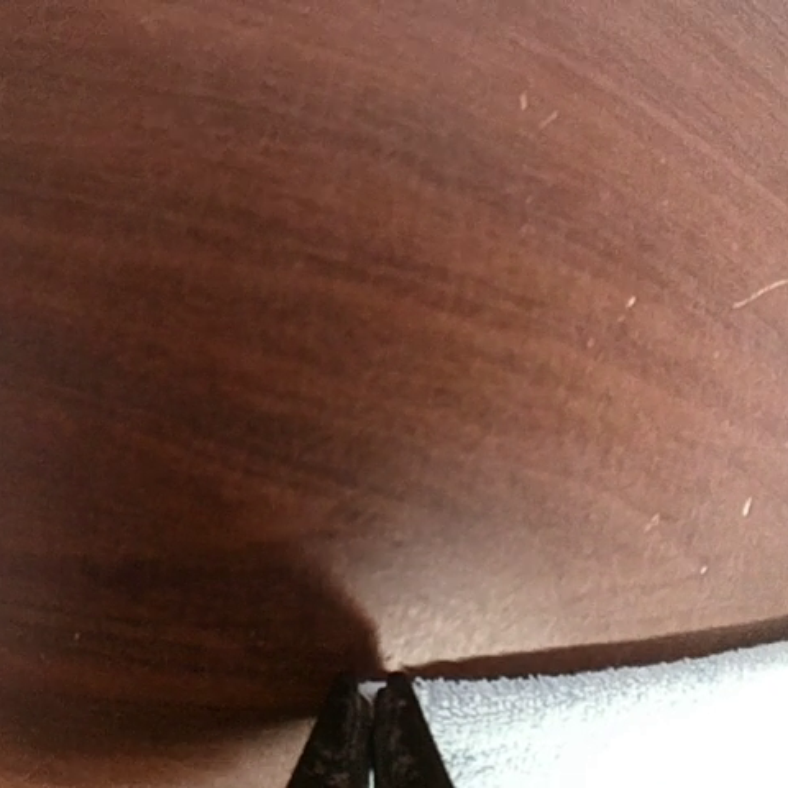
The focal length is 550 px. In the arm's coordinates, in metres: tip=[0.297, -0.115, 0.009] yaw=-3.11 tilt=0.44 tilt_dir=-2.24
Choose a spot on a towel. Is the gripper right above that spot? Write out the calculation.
Towel: pixel (598, 714)
Going straight down, the gripper lands at: (366, 687)
Gap right in the image ≈ 0.064 m
Gap up in the image ≈ -0.028 m
Image right, in the arm's axes = (cos(yaw), sin(yaw)) = (cos(-3.11), sin(-3.11)) = (-1.000, -0.032)
Image up, in the arm's axes = (-sin(yaw), cos(yaw)) = (0.032, -1.000)
Move = gap right × image right + gap up × image up = 0.064 × (-1.000, -0.032) + (-0.028) × (0.032, -1.000) = (-0.065, 0.026) m
Target = tip + move = (0.297, -0.115) + (-0.065, 0.026) = (0.232, -0.089) m
Distance to move = √((-0.065)² + 0.026²) = 0.070 m
Lined up (within 0.02 m)? 0.070 ≥ 0.02, so no
